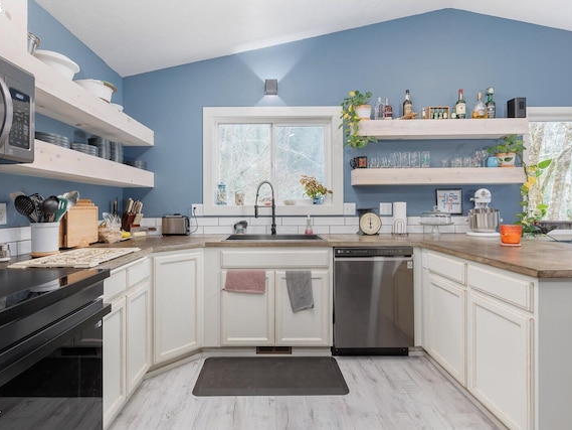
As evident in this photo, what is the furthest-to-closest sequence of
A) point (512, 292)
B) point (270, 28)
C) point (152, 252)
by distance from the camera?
point (270, 28)
point (152, 252)
point (512, 292)

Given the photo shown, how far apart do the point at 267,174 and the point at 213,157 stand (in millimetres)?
537

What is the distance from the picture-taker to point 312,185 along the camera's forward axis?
10.5 ft

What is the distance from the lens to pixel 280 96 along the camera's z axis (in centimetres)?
320

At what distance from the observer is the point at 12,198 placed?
184 centimetres

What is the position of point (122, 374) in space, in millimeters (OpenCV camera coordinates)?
(-874, 846, 1816)

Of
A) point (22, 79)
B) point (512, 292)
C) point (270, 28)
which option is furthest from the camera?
point (270, 28)

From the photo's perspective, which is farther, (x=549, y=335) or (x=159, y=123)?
(x=159, y=123)

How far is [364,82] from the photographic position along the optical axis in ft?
10.6

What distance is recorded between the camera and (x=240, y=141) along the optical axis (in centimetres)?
333

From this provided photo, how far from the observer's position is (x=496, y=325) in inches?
68.1

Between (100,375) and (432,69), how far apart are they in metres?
3.44

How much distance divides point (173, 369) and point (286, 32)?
112 inches

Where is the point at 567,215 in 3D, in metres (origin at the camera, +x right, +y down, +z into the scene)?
(2.64, 0.00, 3.29)

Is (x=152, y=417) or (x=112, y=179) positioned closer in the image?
(x=152, y=417)

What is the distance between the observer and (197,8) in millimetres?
2379

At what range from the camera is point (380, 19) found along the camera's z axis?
316 centimetres

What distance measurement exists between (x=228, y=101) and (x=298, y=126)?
70cm

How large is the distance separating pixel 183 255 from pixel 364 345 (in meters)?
1.49

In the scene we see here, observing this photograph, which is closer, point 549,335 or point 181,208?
point 549,335

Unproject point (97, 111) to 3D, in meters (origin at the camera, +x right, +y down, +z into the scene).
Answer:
(-1.15, -0.63, 2.08)

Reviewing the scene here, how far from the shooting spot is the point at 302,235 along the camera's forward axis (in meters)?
3.10

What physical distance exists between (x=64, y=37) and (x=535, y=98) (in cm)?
391
